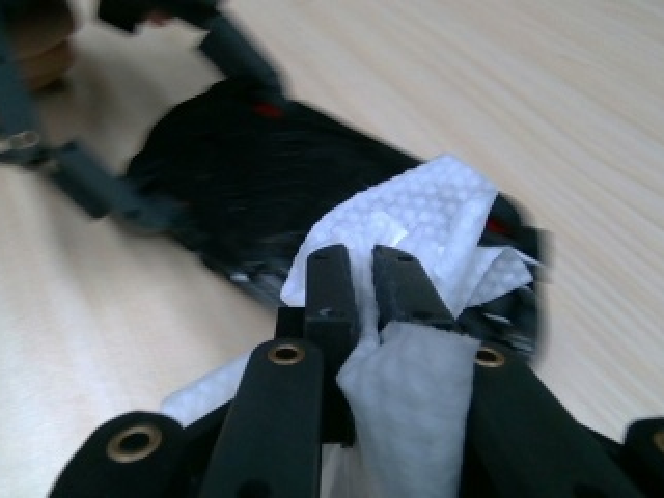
additional distance point (552, 353) beyond the white wet wipe seen at (449, 210) - 5.3 centimetres
proximity winner point (438, 208) vs point (625, 181) - point (438, 208)
line length point (552, 353) to the white wet wipe seen at (449, 210) - 8.4 centimetres
farther of point (368, 391) and point (615, 71) - point (615, 71)
